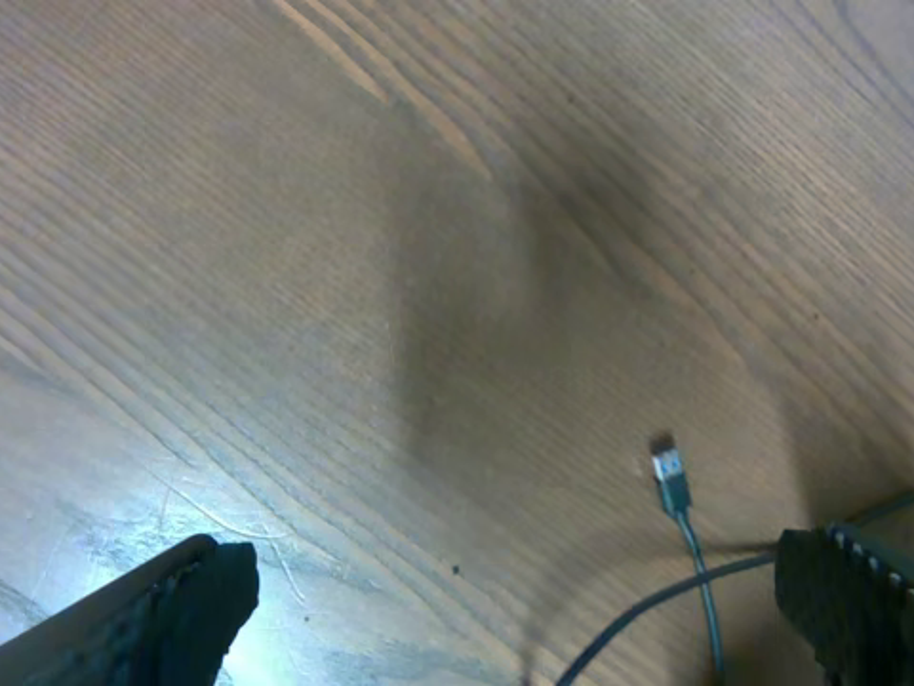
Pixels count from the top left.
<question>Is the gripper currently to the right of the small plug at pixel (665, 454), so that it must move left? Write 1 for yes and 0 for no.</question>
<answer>0</answer>
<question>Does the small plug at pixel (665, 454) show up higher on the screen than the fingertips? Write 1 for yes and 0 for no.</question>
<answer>1</answer>
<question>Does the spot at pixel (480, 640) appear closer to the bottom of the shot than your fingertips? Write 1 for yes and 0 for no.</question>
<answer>1</answer>
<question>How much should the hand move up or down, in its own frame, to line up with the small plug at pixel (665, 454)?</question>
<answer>down: 10.8 cm</answer>
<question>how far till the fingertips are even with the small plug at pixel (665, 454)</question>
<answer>17.6 cm</answer>
